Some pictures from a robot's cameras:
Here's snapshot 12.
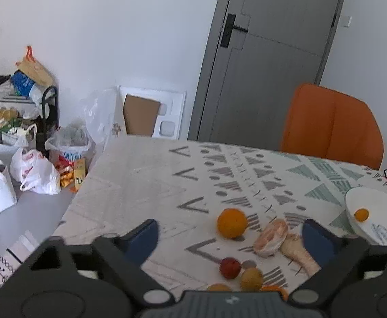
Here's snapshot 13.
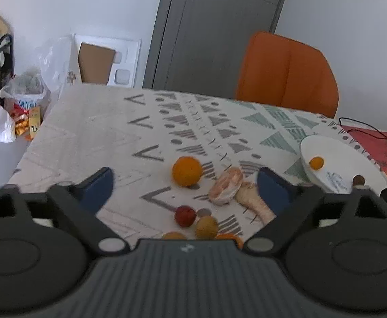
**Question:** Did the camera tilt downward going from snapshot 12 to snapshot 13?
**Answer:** yes

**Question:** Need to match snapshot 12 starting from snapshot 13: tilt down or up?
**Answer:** up

